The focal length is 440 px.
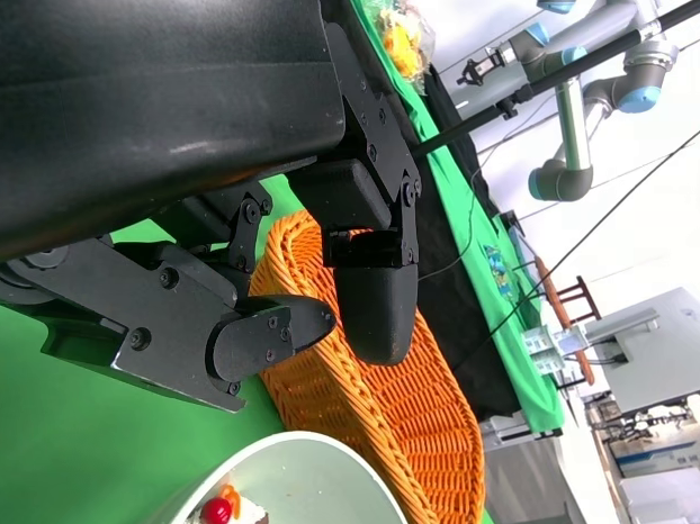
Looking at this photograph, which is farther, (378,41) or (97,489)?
(378,41)

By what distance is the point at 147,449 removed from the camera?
25.1 centimetres

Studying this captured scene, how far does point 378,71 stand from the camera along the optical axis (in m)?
0.852

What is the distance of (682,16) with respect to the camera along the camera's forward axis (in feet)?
2.297

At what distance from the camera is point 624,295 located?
6.401 feet

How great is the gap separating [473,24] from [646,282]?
4.341 ft

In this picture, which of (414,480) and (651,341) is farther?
(651,341)

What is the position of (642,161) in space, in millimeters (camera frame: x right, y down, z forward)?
(1166, -403, 1732)

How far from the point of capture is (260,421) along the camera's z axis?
1.112 feet

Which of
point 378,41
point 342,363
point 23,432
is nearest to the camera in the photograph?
point 23,432

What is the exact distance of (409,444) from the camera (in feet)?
1.493

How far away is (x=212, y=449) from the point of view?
0.290 meters

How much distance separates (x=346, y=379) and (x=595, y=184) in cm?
187.7

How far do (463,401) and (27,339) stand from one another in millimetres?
395

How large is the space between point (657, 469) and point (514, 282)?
5279 mm

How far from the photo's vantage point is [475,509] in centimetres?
38.0

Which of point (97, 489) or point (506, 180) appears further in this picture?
point (506, 180)

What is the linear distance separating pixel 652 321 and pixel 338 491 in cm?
150.6

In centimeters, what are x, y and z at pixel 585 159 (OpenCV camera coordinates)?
(75.8, -33.1, 140.3)

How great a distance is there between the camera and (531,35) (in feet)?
4.559

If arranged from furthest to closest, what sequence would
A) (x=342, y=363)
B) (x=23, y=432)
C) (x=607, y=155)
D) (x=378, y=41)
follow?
(x=607, y=155), (x=378, y=41), (x=342, y=363), (x=23, y=432)

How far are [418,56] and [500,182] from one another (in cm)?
106.7

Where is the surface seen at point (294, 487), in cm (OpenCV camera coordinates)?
(-3.3, 13.3, 25.8)
